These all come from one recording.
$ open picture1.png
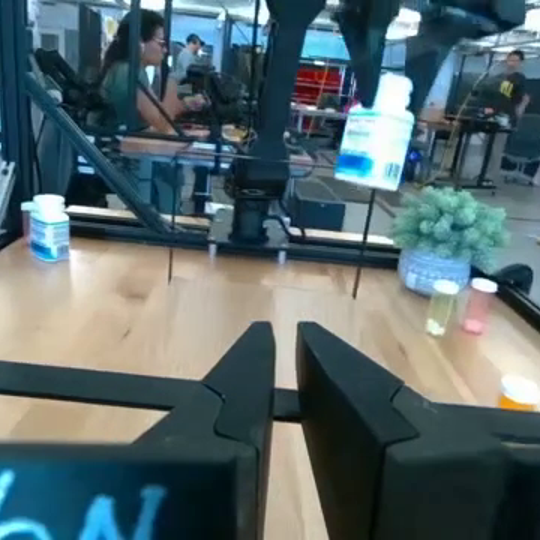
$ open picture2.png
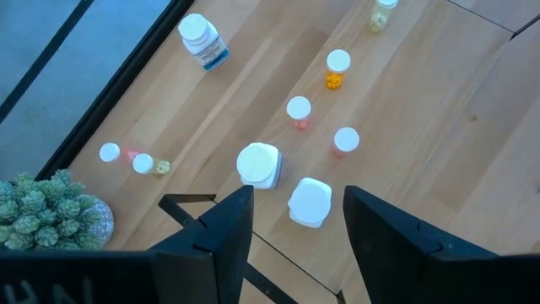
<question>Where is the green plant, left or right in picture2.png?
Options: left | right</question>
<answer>left</answer>
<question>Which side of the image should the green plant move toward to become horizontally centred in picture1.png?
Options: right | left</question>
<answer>left</answer>
